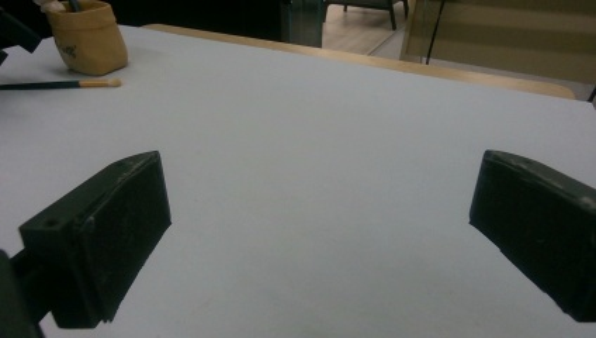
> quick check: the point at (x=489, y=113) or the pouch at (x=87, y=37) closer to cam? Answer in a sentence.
In the comparison between the point at (x=489, y=113) and the pouch at (x=87, y=37), the closer to the camera is the point at (x=489, y=113).
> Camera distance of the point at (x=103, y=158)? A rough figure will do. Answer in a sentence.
Looking through the camera, the point at (x=103, y=158) is about 10 inches away.
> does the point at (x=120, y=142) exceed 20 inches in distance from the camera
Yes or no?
no
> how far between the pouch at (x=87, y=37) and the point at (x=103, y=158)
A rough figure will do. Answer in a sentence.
The vector from the pouch at (x=87, y=37) to the point at (x=103, y=158) has a length of 8 inches.
